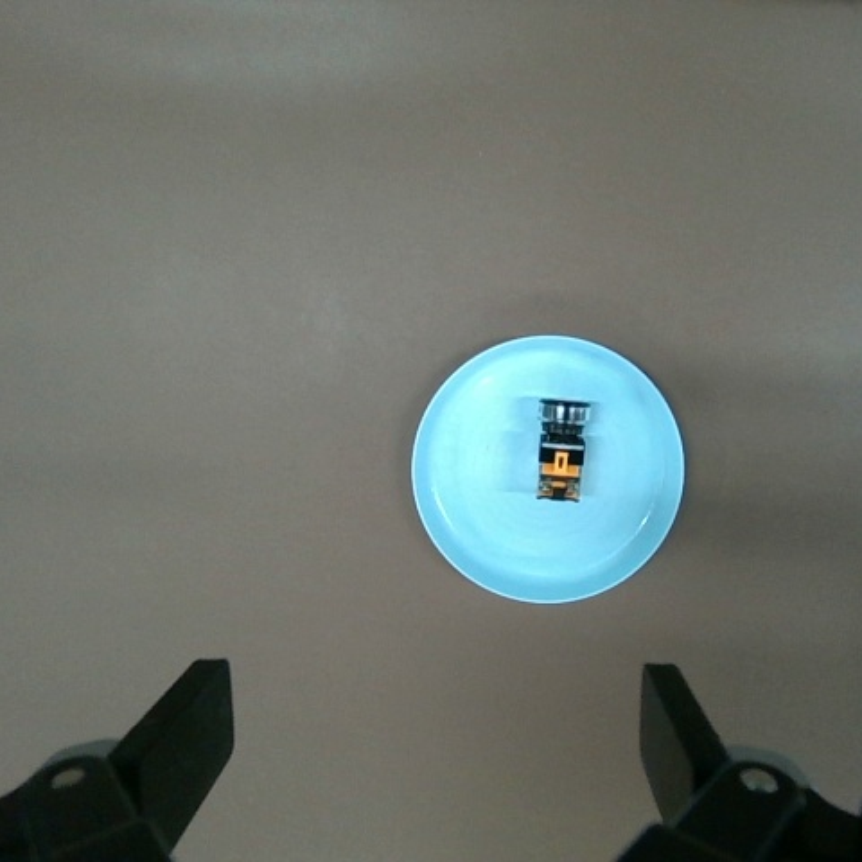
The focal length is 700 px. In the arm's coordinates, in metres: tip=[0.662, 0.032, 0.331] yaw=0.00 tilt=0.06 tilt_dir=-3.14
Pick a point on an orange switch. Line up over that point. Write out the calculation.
Orange switch: at (562, 451)
Going straight down, the gripper lands at: (493, 485)
Gap right in the picture: about 0.047 m
Gap up in the picture: about 0.026 m
Picture right, in the arm's axes = (cos(yaw), sin(yaw)) = (cos(0.00), sin(0.00)) = (1.000, 0.000)
Picture up, in the arm's axes = (-sin(yaw), cos(yaw)) = (0.000, 1.000)
Move = gap right * picture right + gap up * picture up = 0.047 * (1.000, 0.000) + 0.026 * (0.000, 1.000) = (0.047, 0.026) m
Target = tip + move = (0.662, 0.032) + (0.047, 0.026) = (0.709, 0.058) m
Distance to move = sqrt(0.047^2 + 0.026^2) = 0.054 m
Already lined up (within 0.02 m)? 0.054 >= 0.02, so no
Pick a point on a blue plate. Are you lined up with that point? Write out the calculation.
Blue plate: at (469, 521)
Going straight down, the gripper lands at: (493, 485)
Gap right in the picture: about -0.018 m
Gap up in the picture: about -0.026 m
Picture right, in the arm's axes = (cos(yaw), sin(yaw)) = (cos(0.00), sin(0.00)) = (1.000, 0.000)
Picture up, in the arm's axes = (-sin(yaw), cos(yaw)) = (0.000, 1.000)
Move = gap right * picture right + gap up * picture up = -0.018 * (1.000, 0.000) + (-0.026) * (0.000, 1.000) = (-0.018, -0.026) m
Target = tip + move = (0.662, 0.032) + (-0.018, -0.026) = (0.644, 0.006) m
Distance to move = sqrt((-0.018)^2 + (-0.026)^2) = 0.032 m
Lined up (within 0.02 m)? 0.032 >= 0.02, so no
